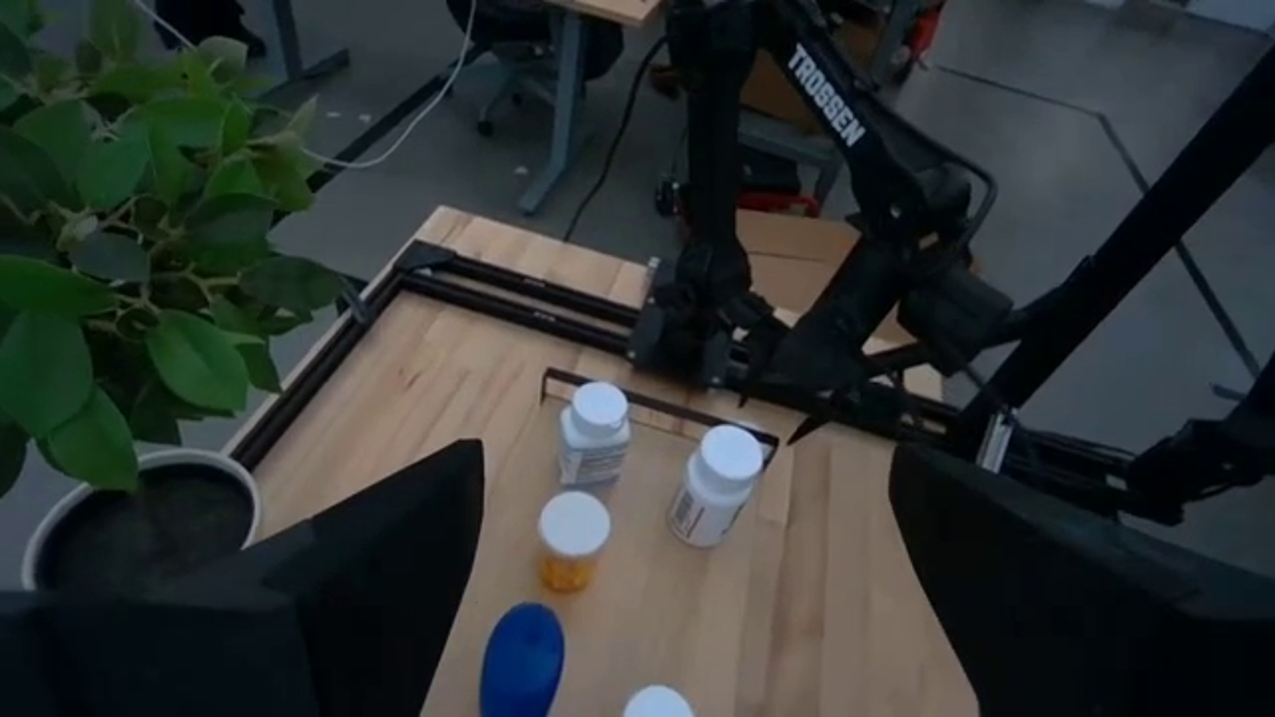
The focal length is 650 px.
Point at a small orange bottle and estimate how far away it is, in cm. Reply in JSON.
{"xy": [572, 516], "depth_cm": 41.4}
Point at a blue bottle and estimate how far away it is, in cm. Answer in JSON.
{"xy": [524, 658], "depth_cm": 32.5}
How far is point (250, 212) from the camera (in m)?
0.26
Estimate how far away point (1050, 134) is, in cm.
370.9
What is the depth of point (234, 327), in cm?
26.5
